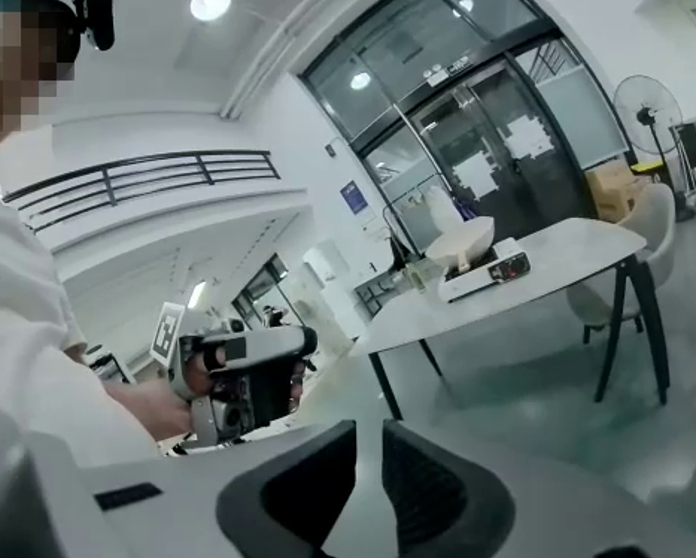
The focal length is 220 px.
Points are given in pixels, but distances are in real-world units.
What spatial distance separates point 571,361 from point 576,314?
0.505 metres

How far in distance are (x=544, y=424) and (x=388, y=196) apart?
3417 mm

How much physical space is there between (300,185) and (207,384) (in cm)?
405.1

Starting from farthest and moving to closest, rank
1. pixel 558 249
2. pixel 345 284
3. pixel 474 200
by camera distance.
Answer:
pixel 345 284 → pixel 474 200 → pixel 558 249

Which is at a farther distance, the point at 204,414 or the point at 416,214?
the point at 416,214

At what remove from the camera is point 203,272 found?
13.227ft

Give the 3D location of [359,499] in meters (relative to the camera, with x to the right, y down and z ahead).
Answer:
(0.040, 1.200, 0.893)

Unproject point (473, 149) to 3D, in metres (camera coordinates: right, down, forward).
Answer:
(1.616, -1.781, 2.616)

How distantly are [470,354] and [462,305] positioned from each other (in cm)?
112.5

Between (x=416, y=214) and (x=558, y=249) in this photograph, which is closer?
(x=558, y=249)

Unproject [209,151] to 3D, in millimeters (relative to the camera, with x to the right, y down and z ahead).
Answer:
(-2054, -1930, 2968)

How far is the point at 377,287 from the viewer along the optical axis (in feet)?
11.927

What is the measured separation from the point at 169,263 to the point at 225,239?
3.312ft

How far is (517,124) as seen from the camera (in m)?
2.200

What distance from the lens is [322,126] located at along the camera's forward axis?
3288 mm

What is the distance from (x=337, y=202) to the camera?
11.787ft

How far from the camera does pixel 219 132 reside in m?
3.338

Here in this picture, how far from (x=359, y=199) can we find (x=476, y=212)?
1.681 m

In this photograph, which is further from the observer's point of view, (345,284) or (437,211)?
(345,284)

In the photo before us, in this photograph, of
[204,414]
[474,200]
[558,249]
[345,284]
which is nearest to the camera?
[204,414]

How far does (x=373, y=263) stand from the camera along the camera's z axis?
361.9 centimetres

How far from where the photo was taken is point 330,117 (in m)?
3.445

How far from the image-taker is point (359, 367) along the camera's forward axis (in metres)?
2.694
